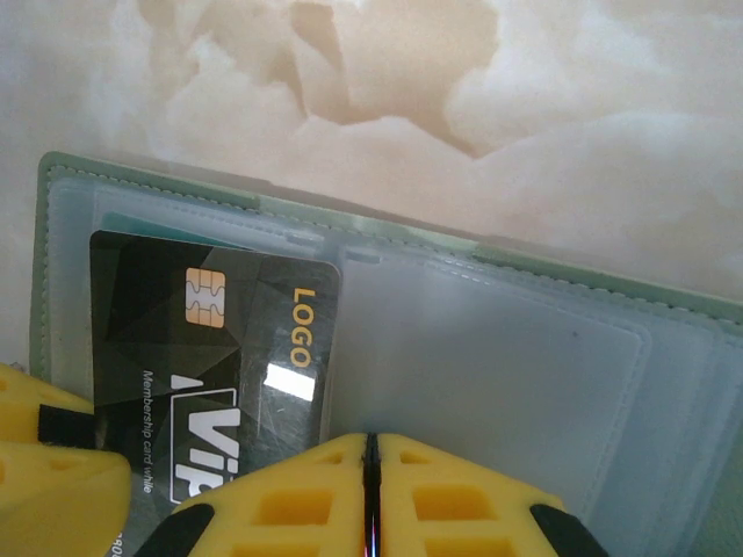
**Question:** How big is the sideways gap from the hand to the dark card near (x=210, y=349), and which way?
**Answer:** My estimate is 33 mm left.

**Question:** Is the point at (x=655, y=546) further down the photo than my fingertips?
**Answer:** Yes.

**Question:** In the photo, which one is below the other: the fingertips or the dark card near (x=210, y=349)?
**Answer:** The fingertips appear below the dark card near (x=210, y=349) in the photo.

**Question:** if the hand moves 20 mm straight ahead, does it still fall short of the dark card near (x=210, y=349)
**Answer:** no

